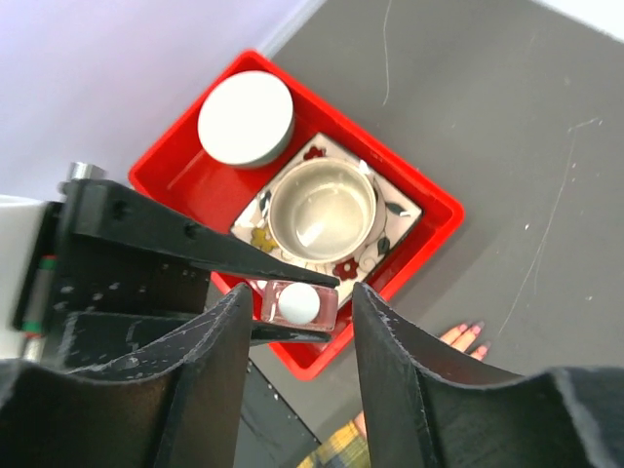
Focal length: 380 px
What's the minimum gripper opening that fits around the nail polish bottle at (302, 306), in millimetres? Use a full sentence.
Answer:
The span of the nail polish bottle at (302, 306) from edge to edge is 20 millimetres.
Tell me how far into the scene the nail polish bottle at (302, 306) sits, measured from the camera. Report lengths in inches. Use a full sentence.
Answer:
Seen from the camera, the nail polish bottle at (302, 306) lies at a depth of 6.8 inches.
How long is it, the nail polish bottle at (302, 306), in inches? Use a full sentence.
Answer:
Measured end to end, the nail polish bottle at (302, 306) is approximately 1.4 inches.
